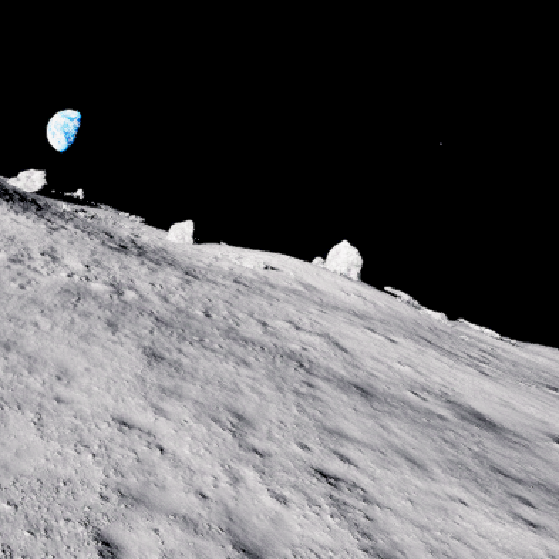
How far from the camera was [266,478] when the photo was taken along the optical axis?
796cm

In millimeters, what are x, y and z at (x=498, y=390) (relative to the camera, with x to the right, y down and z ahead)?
(9275, 4892, 20551)

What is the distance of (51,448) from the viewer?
6.68 m

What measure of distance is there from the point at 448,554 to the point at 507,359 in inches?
1104

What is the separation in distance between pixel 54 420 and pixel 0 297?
7.32 meters

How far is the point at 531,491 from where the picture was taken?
10.9 meters

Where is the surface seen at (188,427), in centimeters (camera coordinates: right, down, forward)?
(-187, 305, 890)

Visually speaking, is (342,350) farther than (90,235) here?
No

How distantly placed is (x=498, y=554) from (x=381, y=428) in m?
4.36

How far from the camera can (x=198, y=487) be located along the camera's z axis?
7033 millimetres

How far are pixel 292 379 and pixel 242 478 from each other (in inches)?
247

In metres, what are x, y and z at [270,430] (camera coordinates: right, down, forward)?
(-0.20, 3.42, 9.99)

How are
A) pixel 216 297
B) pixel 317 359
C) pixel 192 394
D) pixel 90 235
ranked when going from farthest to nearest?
1. pixel 90 235
2. pixel 216 297
3. pixel 317 359
4. pixel 192 394

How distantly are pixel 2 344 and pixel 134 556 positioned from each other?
22.9ft

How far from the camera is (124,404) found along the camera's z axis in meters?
8.96

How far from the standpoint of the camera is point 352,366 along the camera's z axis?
1736 centimetres

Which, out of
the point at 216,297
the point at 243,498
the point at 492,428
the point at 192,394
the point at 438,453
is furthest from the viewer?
the point at 216,297

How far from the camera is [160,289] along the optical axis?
67.2 ft

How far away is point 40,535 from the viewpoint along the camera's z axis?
490cm

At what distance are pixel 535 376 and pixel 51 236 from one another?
97.2 feet

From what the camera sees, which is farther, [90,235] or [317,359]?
[90,235]

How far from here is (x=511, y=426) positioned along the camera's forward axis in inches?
618

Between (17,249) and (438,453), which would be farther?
(17,249)
